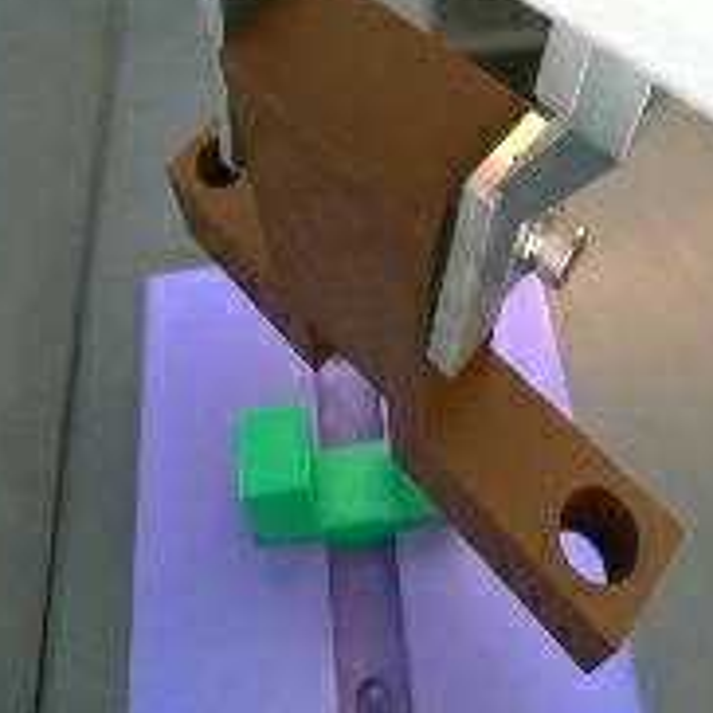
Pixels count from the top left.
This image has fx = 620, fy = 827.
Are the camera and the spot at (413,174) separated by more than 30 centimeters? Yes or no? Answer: no
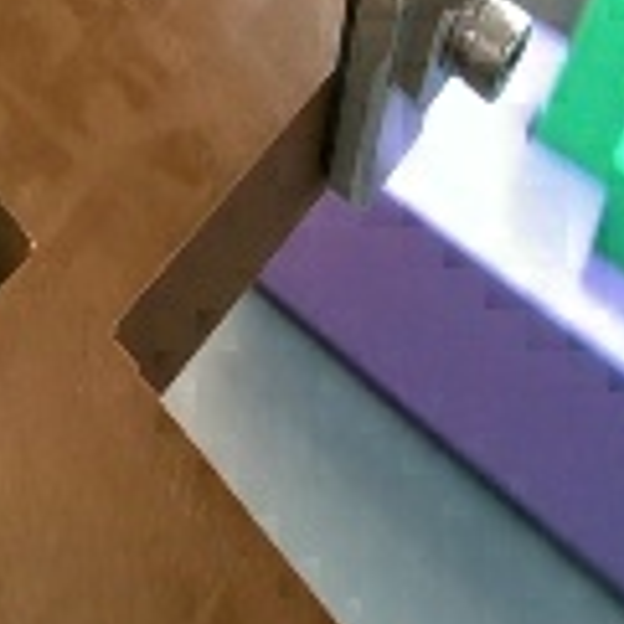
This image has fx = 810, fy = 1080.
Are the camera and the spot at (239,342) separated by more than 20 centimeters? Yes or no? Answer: yes
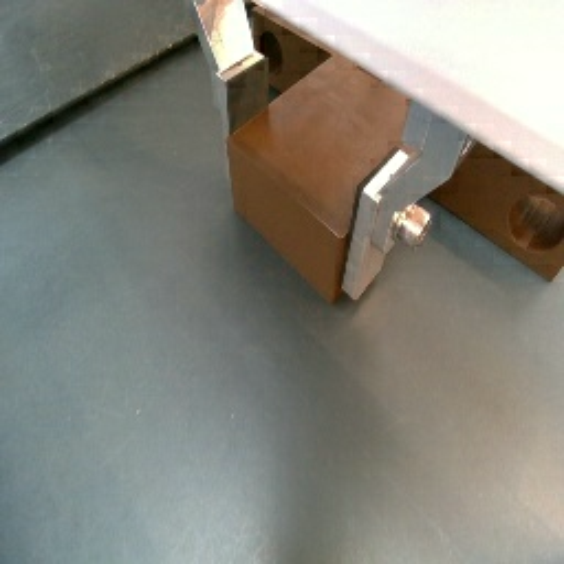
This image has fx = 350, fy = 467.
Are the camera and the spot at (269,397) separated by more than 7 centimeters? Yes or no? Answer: yes
